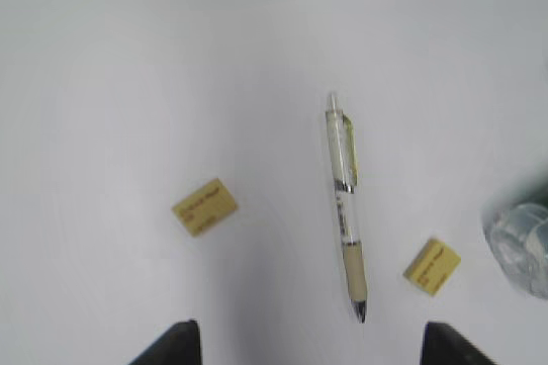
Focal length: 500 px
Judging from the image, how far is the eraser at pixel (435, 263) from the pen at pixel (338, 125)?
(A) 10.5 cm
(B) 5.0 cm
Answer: A
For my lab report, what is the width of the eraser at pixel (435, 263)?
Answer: 3.1 cm.
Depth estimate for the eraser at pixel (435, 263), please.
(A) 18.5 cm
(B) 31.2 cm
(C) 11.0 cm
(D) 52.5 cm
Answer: B
